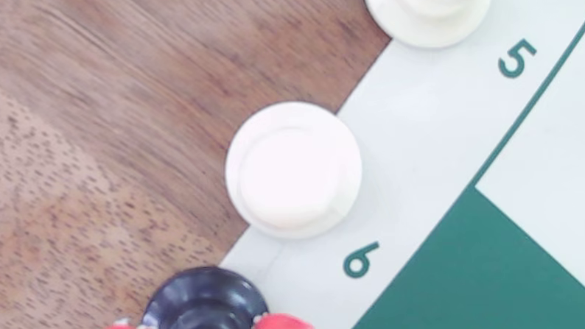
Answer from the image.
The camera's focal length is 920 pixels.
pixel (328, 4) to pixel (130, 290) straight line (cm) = 5
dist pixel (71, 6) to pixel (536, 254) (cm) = 8
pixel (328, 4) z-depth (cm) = 13
